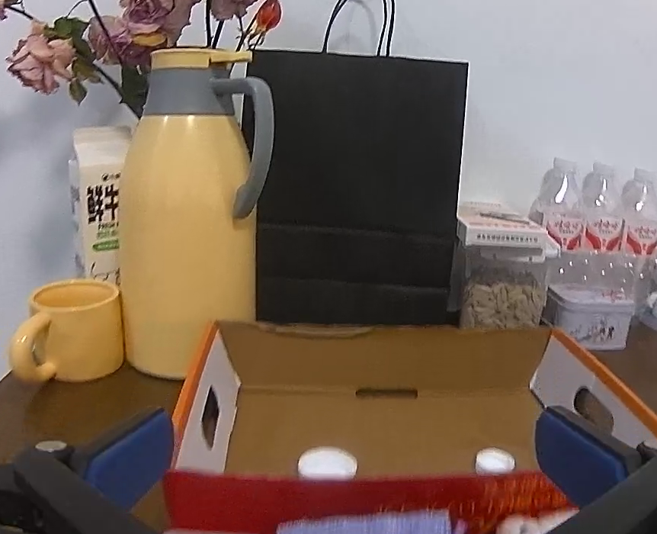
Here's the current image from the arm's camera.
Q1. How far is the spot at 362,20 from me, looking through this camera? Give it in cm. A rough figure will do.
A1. 70

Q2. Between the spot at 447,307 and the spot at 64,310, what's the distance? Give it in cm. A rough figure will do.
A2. 44

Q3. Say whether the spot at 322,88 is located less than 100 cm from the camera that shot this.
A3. yep

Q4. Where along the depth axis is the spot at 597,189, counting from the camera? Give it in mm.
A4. 729

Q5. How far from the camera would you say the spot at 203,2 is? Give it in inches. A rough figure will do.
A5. 22

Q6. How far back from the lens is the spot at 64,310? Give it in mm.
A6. 496

